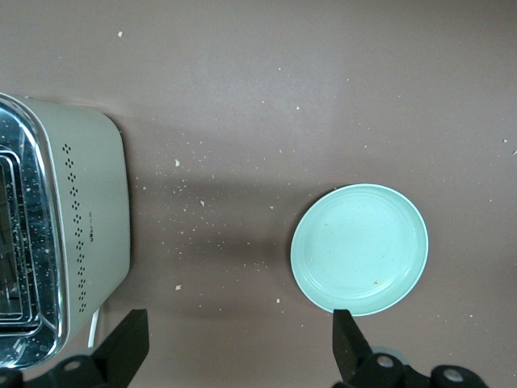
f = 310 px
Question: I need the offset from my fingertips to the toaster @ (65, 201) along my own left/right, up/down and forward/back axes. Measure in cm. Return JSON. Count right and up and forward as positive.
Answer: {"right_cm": -16.4, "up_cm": 4.8, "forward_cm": 11.6}

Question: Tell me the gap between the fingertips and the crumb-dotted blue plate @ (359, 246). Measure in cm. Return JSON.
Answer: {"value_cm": 33.9}

